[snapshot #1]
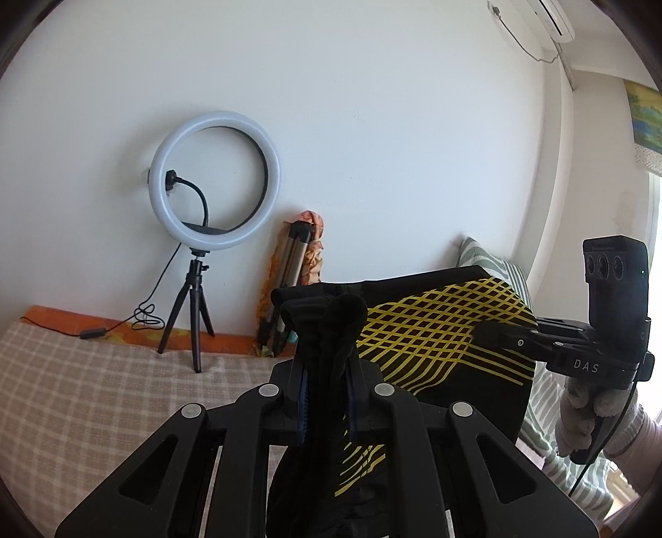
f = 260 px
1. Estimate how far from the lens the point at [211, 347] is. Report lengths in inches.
19.5 inches
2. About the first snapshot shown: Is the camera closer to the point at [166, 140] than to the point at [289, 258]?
Yes
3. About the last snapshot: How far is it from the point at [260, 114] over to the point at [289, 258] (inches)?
11.9 inches
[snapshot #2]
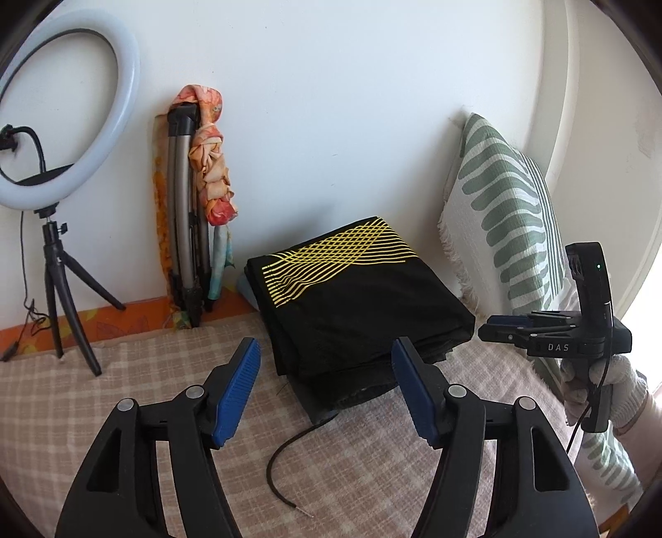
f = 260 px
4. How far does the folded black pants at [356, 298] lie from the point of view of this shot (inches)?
11.5 inches
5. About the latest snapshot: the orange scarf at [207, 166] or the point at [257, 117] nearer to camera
The orange scarf at [207, 166]
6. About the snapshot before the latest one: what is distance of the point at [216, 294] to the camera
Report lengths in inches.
20.3 inches
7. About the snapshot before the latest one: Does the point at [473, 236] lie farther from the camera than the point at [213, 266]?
Yes
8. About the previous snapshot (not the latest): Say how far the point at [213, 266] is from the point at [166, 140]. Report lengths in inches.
10.8 inches
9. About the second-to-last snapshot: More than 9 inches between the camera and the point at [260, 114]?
Yes
